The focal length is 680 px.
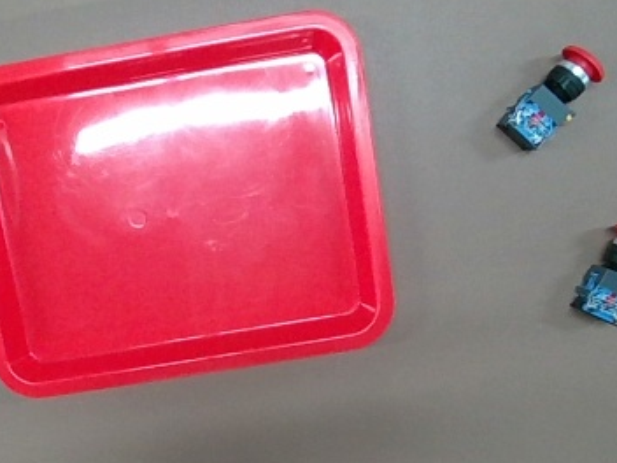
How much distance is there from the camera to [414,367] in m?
0.58

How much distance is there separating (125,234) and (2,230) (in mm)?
103

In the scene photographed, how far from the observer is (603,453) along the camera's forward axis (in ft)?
1.97

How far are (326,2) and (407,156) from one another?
0.14 metres

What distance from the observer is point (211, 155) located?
56.1 centimetres

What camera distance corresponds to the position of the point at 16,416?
55.7 centimetres

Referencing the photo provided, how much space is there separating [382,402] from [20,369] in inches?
12.13

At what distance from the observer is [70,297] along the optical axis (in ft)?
1.82

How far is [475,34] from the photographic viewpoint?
22.74 inches

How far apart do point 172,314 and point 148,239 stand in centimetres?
6.6

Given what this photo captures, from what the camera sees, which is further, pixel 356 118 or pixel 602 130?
pixel 602 130

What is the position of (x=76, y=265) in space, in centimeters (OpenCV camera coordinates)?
(-19.5, 2.8, 55.6)

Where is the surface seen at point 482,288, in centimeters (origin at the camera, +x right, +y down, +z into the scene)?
(14.5, 4.9, 58.6)

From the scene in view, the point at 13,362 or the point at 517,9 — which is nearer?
the point at 13,362

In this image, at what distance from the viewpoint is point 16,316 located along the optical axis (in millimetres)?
548

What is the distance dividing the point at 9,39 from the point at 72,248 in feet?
0.57

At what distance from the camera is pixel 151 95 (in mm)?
555

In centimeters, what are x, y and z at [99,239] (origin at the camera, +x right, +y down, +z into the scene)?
(-17.5, 0.6, 55.6)

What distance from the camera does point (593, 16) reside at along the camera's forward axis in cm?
58.5

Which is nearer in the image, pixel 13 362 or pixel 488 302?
pixel 13 362

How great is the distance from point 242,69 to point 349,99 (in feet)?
0.30
